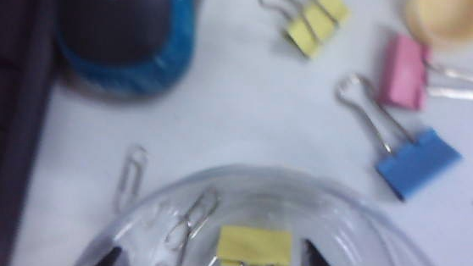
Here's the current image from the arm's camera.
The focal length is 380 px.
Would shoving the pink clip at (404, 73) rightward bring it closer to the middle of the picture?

no

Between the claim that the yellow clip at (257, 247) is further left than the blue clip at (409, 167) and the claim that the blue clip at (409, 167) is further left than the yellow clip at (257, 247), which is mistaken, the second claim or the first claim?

the second claim

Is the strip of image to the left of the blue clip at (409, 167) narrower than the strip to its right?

no

